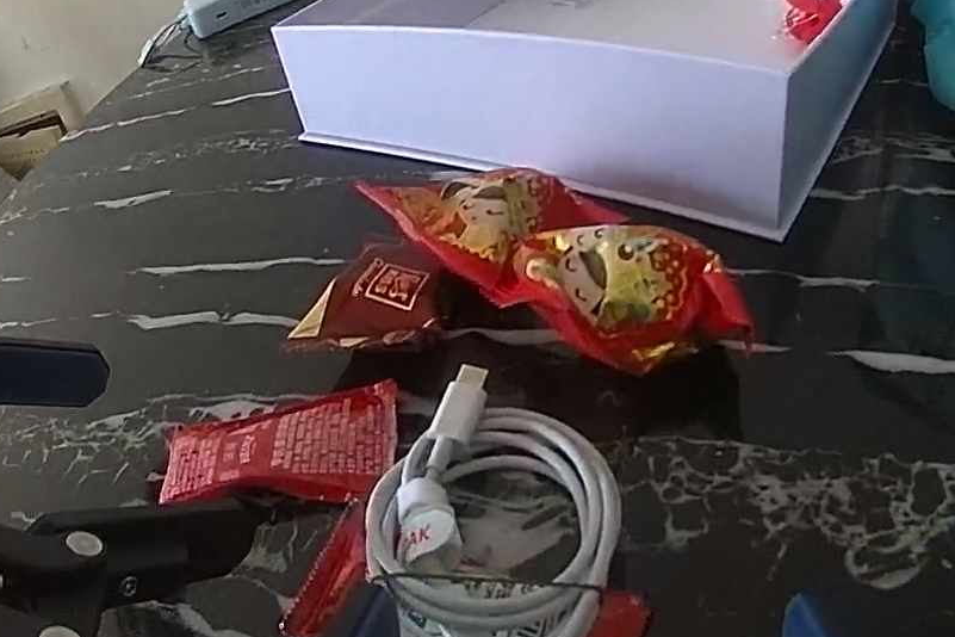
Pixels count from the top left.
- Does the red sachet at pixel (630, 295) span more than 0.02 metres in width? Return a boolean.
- true
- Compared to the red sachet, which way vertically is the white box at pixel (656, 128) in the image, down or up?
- up
